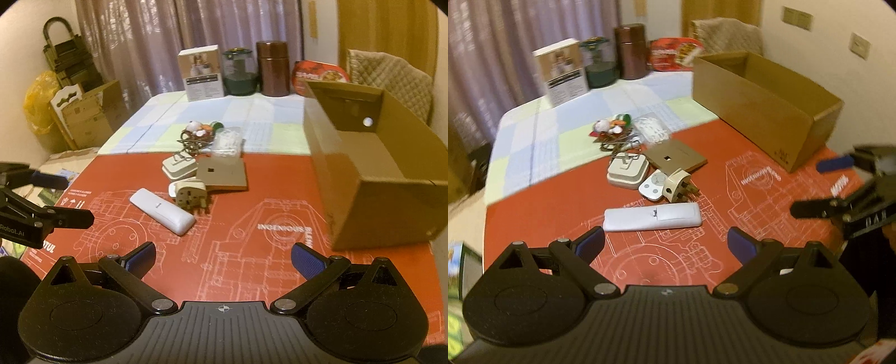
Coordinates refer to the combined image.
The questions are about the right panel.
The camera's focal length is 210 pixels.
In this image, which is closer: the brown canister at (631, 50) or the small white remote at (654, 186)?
small white remote
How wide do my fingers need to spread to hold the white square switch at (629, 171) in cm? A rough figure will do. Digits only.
7
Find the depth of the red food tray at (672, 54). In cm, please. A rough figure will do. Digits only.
66
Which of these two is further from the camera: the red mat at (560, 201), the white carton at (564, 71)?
white carton
